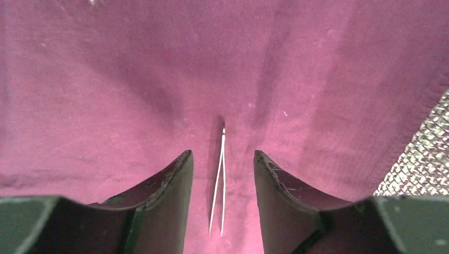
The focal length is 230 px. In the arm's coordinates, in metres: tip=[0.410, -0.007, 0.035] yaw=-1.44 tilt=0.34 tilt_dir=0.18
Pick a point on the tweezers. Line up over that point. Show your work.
Tweezers: pixel (222, 152)
Spot straight below the gripper: (223, 141)
Offset right in the image ≈ -0.001 m
Offset up in the image ≈ -0.010 m
Image right, in the arm's axes = (cos(yaw), sin(yaw)) = (cos(-1.44), sin(-1.44)) = (0.130, -0.991)
Image up, in the arm's axes = (-sin(yaw), cos(yaw)) = (0.991, 0.130)
Move = offset right * image right + offset up * image up = -0.001 * (0.130, -0.991) + (-0.010) * (0.991, 0.130) = (-0.010, 0.000) m
Target = tip + move = (0.410, -0.007) + (-0.010, 0.000) = (0.400, -0.007) m
Distance to move = sqrt((-0.010)^2 + 0.000^2) = 0.010 m
Lined up already (within 0.02 m)? 0.010 < 0.02, so yes
